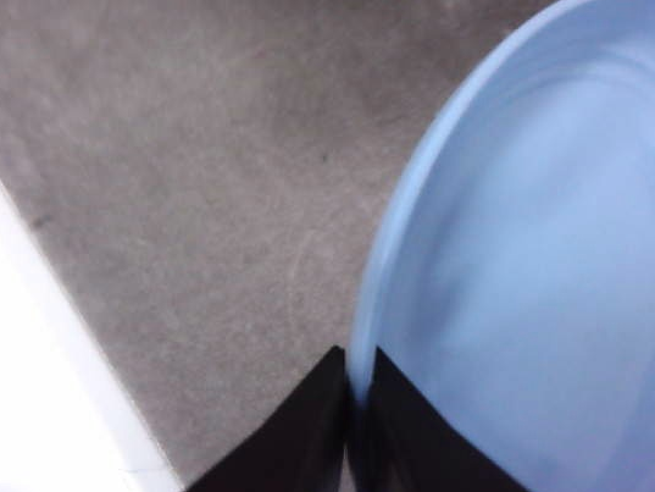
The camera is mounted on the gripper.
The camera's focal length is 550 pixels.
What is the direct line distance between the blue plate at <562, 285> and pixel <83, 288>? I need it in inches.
8.5 inches.
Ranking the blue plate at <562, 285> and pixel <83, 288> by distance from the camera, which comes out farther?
Pixel <83, 288>.
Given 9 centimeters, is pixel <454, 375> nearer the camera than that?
No.
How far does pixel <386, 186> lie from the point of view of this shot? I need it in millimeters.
281 millimeters.
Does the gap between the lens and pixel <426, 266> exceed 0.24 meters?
No.
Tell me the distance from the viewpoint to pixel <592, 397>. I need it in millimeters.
181 millimeters.
